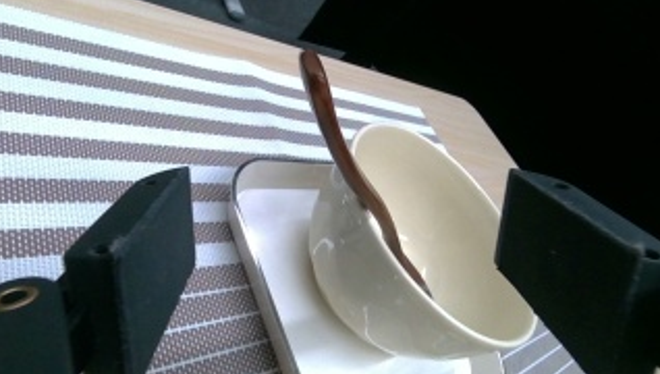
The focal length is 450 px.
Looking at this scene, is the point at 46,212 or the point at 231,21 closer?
the point at 46,212

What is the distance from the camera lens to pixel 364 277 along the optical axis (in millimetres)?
187

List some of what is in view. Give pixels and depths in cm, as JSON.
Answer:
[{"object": "white tray", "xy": [283, 260], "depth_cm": 23.0}, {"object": "cream bowl", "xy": [447, 260], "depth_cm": 27.2}]

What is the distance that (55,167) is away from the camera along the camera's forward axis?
182 millimetres

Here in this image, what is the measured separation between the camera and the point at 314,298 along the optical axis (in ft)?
0.748

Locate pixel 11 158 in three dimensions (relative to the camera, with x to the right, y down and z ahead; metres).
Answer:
(-0.127, -0.011, 0.172)

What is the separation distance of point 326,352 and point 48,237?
129 millimetres

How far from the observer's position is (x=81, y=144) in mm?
196

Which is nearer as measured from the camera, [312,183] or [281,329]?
[281,329]

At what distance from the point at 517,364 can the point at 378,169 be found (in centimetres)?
17.3

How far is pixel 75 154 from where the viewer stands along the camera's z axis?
19.1 cm

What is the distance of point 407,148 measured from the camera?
25.8 cm

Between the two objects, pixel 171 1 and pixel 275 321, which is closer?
pixel 275 321

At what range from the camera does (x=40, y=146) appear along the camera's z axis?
18.3 centimetres

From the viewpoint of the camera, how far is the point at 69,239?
16.9 centimetres

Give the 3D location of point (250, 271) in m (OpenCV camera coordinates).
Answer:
(-0.037, 0.038, 0.207)

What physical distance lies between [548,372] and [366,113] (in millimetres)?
241

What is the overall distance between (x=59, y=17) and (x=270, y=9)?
73.82 inches
